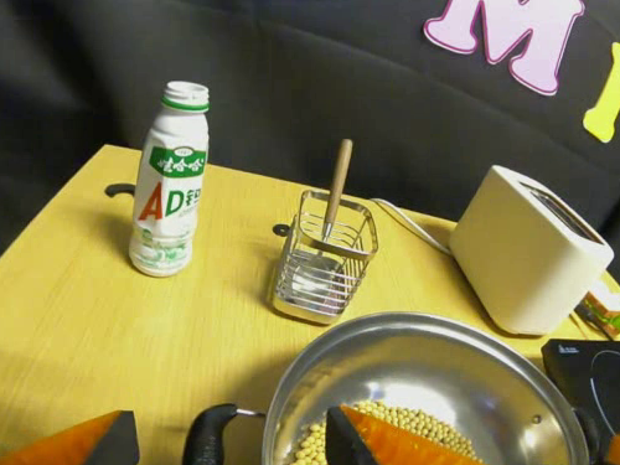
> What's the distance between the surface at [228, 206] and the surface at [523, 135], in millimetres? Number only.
670
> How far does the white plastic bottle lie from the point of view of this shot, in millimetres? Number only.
305
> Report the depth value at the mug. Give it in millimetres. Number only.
No mug in view.
